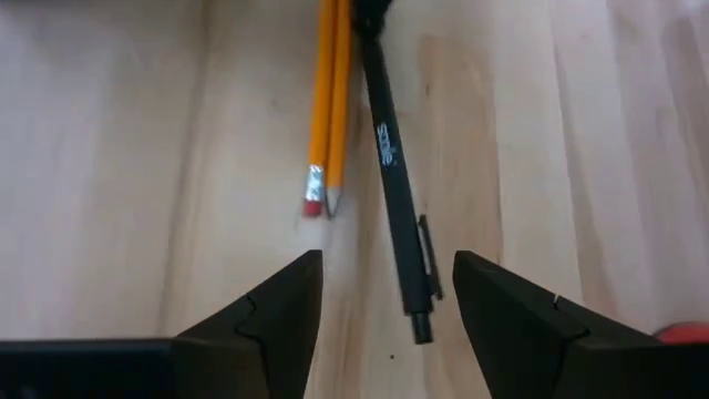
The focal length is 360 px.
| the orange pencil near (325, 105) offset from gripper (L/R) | Left by 2.5 cm |
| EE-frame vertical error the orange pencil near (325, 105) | Up by 4.0 cm |
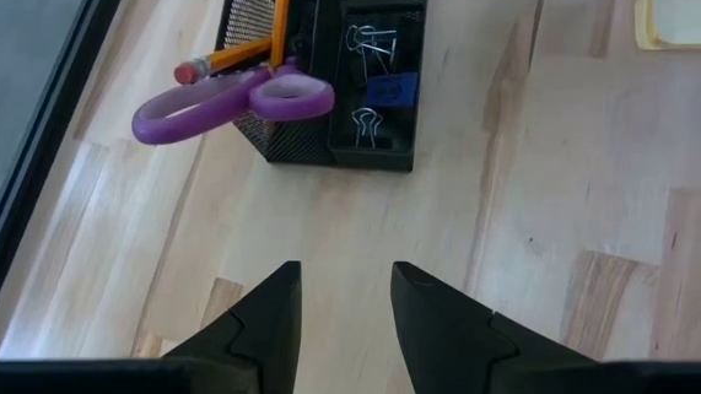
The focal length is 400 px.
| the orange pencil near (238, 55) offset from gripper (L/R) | Left by 5.0 cm |
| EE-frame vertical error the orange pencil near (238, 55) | Up by 5.8 cm |
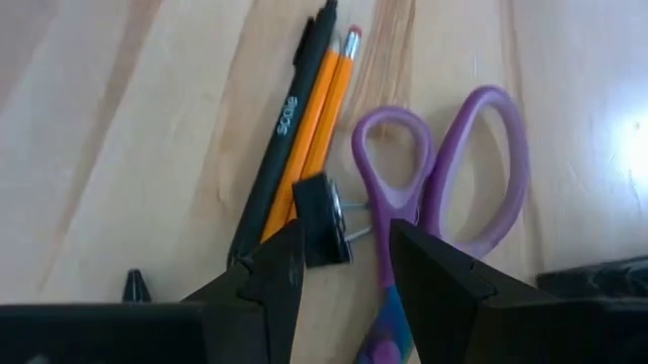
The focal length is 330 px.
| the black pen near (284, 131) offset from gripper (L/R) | Left by 2.7 cm |
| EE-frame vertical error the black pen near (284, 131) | Up by 2.7 cm |
